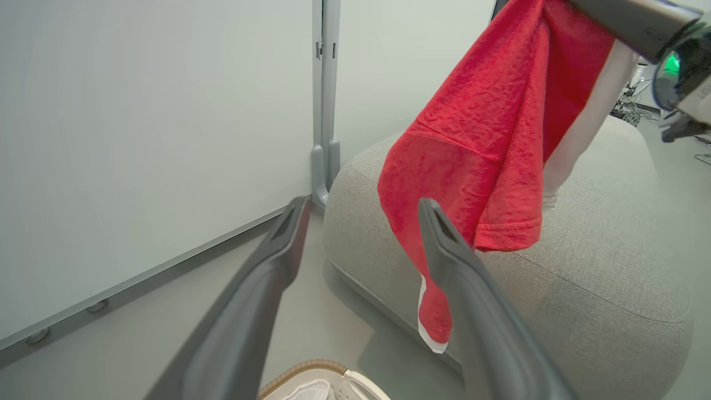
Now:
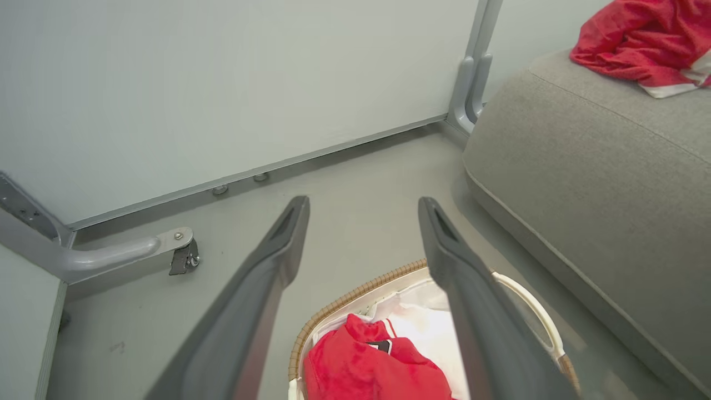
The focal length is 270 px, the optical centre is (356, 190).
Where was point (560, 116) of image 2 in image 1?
[377, 206]
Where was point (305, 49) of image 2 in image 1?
[130, 165]
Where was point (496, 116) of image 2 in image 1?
[335, 207]
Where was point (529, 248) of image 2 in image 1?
[392, 319]
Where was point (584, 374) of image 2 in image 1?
out of view
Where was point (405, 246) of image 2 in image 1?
[279, 350]
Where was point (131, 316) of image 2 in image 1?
out of view
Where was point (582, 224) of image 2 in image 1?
[417, 297]
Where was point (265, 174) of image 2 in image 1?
[103, 302]
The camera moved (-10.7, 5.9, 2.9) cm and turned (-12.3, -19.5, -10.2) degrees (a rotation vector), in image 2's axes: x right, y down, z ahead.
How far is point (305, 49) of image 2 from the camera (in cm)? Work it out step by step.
Same point in image 1: (130, 165)
Lens distortion: too large to triangulate
Estimated depth ≈ 50.1 cm
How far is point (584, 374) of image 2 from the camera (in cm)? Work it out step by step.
Same point in image 1: out of view, so can't triangulate
Estimated depth ≈ 40.8 cm
